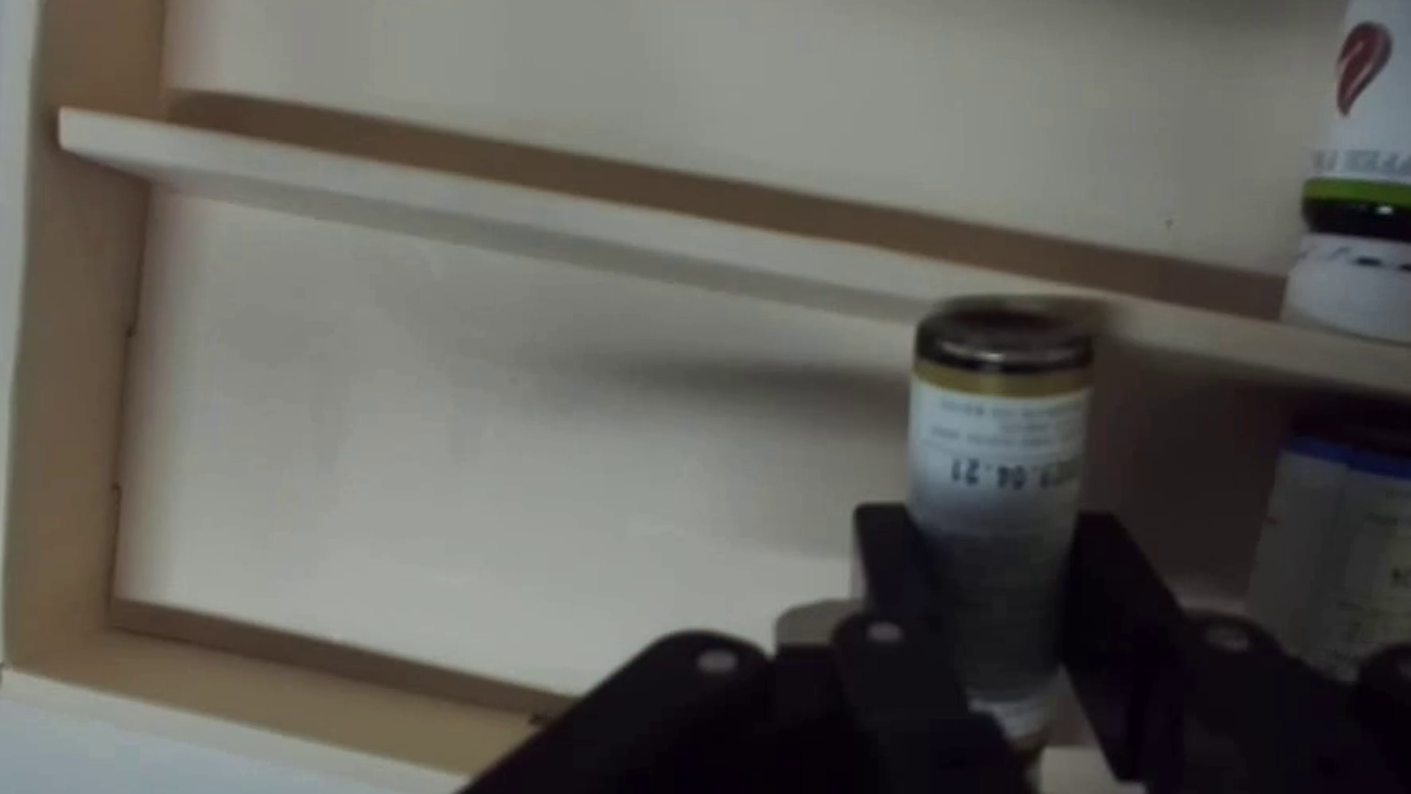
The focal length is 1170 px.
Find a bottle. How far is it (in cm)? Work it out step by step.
Location: (1004, 454)
Opposite edges: (909, 514), (1072, 530)
Size in pixels = sqrt((1072 - 909)^2 + (530 - 514)^2) = 164 px
Actual size ≈ 2.2 cm
Distance from the camera = focal length * actual size / size in pixels = 1170 * 2.2 / 164 = 15.7 cm
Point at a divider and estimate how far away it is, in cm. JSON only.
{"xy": [474, 204], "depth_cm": 17.6}
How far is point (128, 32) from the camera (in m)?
0.189
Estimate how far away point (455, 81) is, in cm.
19.2
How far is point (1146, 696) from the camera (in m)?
0.135
